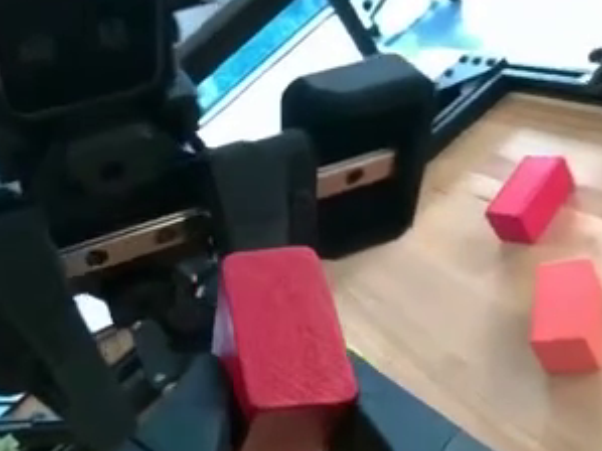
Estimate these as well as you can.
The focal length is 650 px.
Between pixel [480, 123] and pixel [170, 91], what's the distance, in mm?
I get 511 mm.

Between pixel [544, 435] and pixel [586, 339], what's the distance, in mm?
I get 58 mm.

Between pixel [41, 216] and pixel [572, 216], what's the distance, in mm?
I get 416 mm.

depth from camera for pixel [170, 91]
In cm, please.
Its depth is about 17.5 cm.

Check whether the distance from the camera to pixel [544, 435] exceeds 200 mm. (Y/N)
Y.

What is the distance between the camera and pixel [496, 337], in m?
Roughly 0.442 m from the viewpoint.

